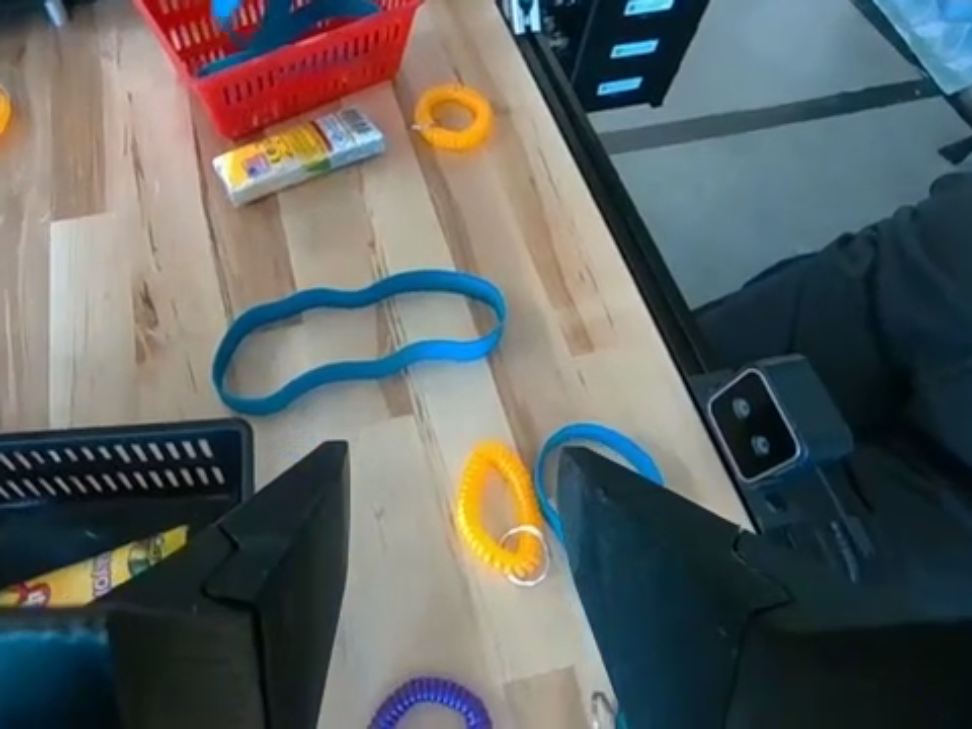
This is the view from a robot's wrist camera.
Which piece, left or right, would the purple coil at pixel (428, 689) land in if the picture were sliced top to bottom at a point between the yellow packet at pixel (73, 586) and the purple coil at pixel (428, 689)?
A) left B) right
B
If the purple coil at pixel (428, 689) drifted to the right in the image and the yellow packet at pixel (73, 586) didn't move, would the two get closer horizontally?
A) yes B) no
B
